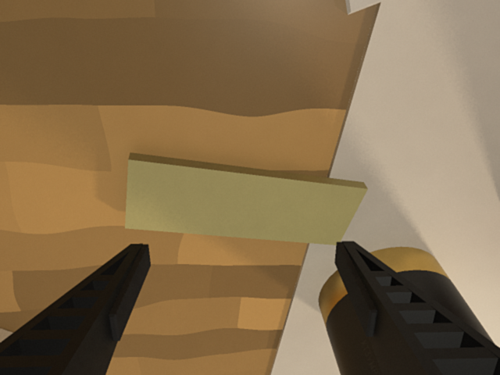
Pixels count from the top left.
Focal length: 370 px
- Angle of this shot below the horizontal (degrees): 52
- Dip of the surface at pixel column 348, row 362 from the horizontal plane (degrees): 90
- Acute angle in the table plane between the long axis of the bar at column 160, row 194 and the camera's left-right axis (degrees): 13
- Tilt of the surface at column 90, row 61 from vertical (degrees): 90
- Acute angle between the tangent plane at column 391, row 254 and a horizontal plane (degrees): 90
